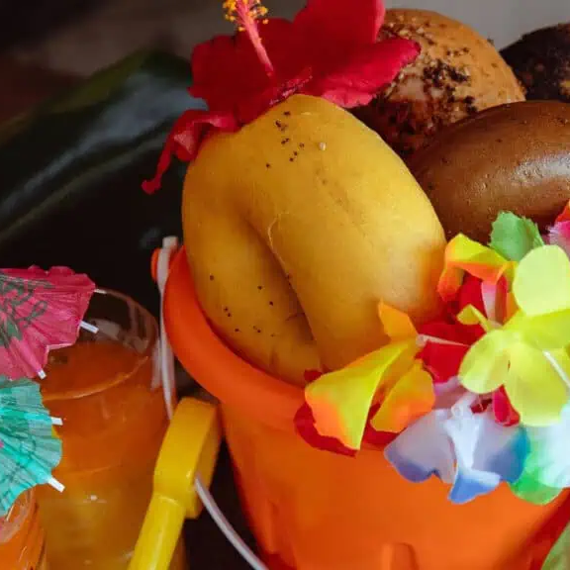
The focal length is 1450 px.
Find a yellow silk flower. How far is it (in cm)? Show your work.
Location: (537, 336)
Edge pixels: (508, 398), (568, 259)
Apparent size = √((568 - 508)² + (398 - 259)²) = 151 px
Physical size ≈ 5.3 cm
Depth = focal length · physical size / apparent size = 1450 · 5.3 / 151 = 50.9 cm
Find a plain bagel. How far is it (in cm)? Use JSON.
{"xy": [543, 170], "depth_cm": 58.0}
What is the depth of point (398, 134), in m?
0.655
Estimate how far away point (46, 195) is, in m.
0.821
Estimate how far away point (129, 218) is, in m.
0.840
